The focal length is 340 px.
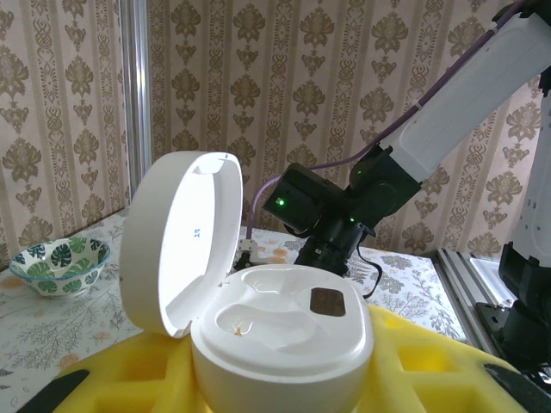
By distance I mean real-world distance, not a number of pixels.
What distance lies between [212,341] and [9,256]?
0.643 m

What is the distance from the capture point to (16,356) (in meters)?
0.373

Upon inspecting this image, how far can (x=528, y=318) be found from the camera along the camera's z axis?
1.376 ft

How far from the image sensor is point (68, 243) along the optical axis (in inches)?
20.60

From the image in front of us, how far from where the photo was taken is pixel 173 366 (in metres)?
0.070

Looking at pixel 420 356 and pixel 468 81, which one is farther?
pixel 468 81

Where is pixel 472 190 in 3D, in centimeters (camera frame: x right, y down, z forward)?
(40.5, -3.4, 69.5)

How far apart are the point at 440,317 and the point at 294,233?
0.280 metres

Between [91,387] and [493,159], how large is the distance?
779 millimetres

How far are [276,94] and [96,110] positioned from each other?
37.5cm

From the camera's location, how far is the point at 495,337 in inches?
18.36

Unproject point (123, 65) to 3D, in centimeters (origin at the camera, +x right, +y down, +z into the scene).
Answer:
(-34.4, -31.4, 73.8)

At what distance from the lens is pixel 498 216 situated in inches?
27.57

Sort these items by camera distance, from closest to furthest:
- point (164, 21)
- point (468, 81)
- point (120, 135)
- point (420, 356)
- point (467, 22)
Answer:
point (420, 356) < point (468, 81) < point (467, 22) < point (164, 21) < point (120, 135)

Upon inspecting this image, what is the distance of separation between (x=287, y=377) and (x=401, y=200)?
33.7 centimetres

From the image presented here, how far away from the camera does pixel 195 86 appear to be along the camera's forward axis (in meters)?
0.751

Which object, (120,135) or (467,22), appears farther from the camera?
(120,135)

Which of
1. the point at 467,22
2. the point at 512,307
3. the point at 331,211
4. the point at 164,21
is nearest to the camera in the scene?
the point at 331,211

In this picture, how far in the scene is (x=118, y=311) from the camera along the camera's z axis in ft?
1.508

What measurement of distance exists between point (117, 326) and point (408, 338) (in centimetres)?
44.4

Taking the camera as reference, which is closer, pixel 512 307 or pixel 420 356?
pixel 420 356

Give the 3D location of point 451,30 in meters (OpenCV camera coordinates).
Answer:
(0.326, -0.332, 0.625)

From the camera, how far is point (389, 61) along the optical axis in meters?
0.660
